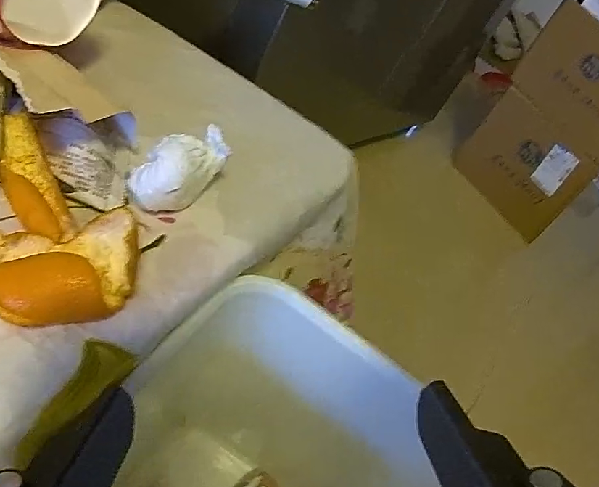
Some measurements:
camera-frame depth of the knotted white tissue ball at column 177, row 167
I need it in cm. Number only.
22.5
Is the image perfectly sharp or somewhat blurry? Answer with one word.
Blurry
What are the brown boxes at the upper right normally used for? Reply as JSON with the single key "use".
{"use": "storing or shipping goods"}
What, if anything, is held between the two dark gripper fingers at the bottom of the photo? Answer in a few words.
Nothing, the gripper is open
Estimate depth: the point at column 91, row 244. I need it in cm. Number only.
17.5
